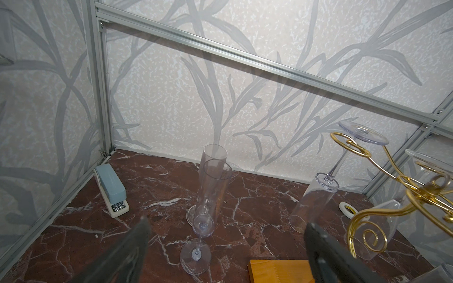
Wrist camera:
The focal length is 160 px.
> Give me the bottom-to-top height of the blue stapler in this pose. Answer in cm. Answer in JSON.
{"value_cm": 6.5}
